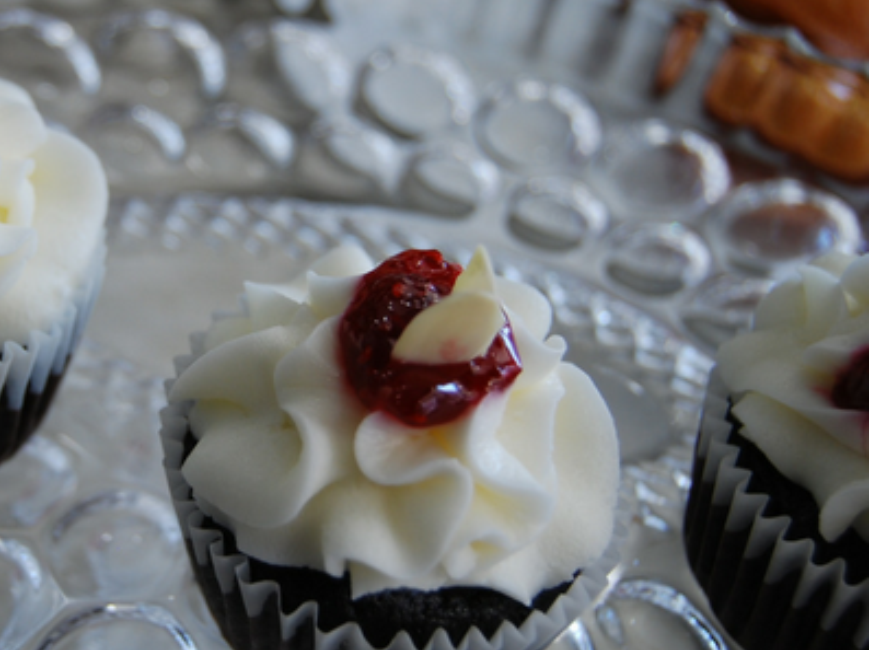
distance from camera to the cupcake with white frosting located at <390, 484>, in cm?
approx. 25.5 centimetres
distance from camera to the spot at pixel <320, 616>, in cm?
approx. 26.0 centimetres
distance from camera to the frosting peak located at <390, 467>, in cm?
approx. 25.4 centimetres
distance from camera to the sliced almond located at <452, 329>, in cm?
approx. 25.0 centimetres
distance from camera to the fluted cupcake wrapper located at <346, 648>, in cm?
approx. 25.9 centimetres
